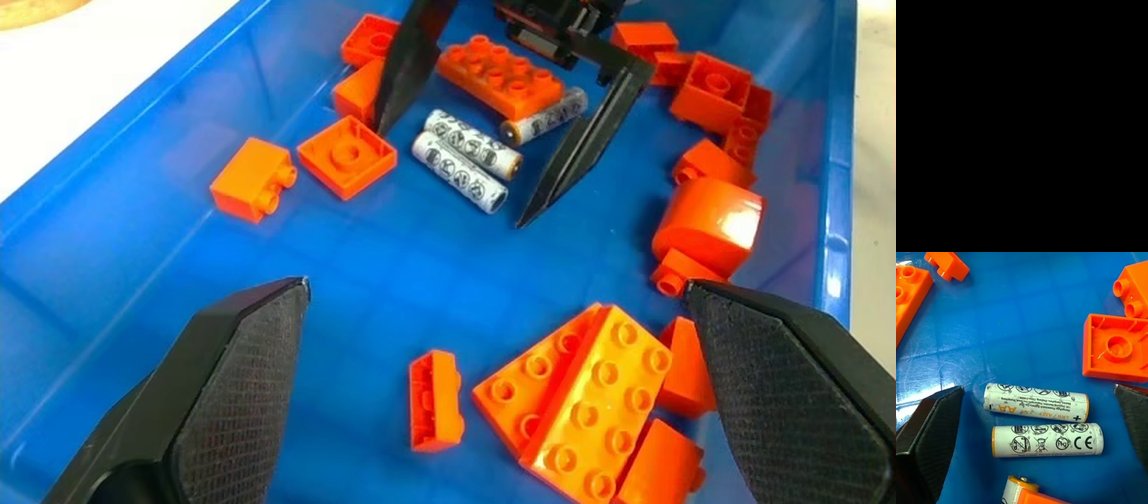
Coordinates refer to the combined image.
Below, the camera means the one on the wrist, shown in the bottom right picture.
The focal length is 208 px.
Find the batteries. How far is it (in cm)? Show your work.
Position in the image: (1036, 401)
Opposite edges: (983, 396), (1089, 409)
Size in pixels = √((1089 - 983)² + (409 - 396)²) = 107 px
Actual size ≈ 4.8 cm
Depth = focal length × actual size / size in pixels = 208 × 4.8 / 107 = 9.3 cm
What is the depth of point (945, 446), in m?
0.075
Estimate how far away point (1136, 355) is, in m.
0.103
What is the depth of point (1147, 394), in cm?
8.0
